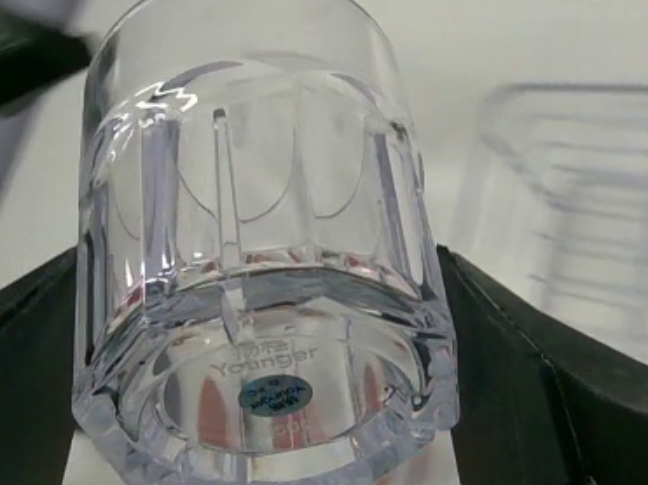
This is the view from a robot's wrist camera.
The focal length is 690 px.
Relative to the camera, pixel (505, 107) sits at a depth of 21.3 in.
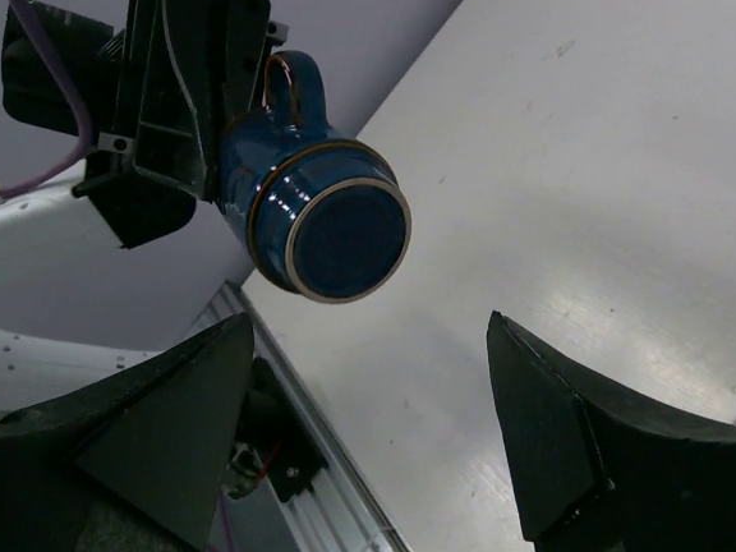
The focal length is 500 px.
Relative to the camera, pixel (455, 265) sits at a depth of 22.2 in.
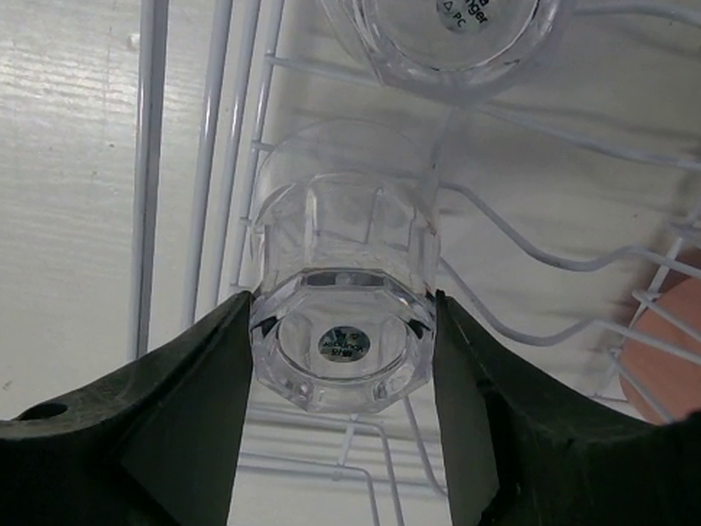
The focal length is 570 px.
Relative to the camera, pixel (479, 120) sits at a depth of 8.5 in.
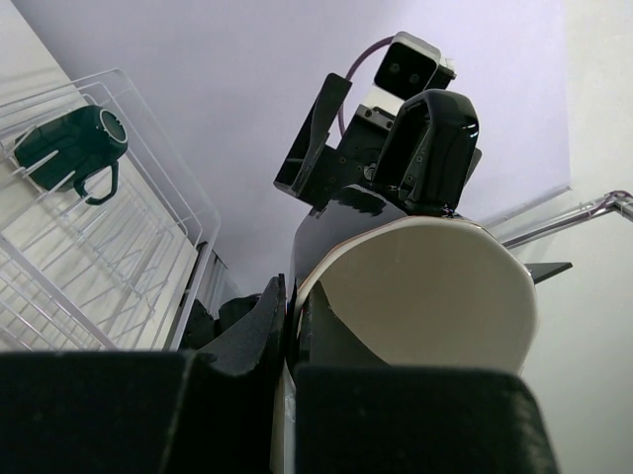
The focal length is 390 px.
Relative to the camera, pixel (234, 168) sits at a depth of 32.2 in.
